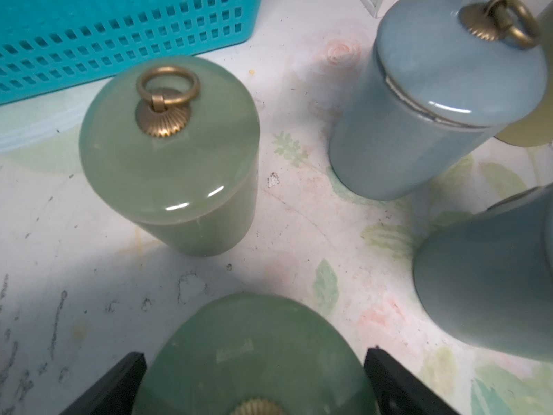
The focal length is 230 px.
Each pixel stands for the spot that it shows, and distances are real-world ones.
Can you estimate how far the point at (223, 99) is from the point at (27, 215)?
Answer: Roughly 18.3 cm.
Can you estimate how far the point at (178, 148) is from the point at (272, 72)?
Answer: Roughly 16.8 cm.
Can you estimate how far the point at (502, 303) is from the point at (476, 350)?
Answer: Roughly 6.9 cm.
Quick one: depth of the point at (476, 350)?
Answer: Roughly 15.9 cm.
Would the point at (223, 99) be more than 20 cm from the camera in this shot? Answer yes or no.
Answer: no
Quick sanity check: the point at (514, 107) more than 8 cm out from the camera? Answer yes or no.
Answer: yes
Of the point at (178, 148) and the point at (502, 303), is the latter farther from the camera? Answer yes or no.
Answer: yes
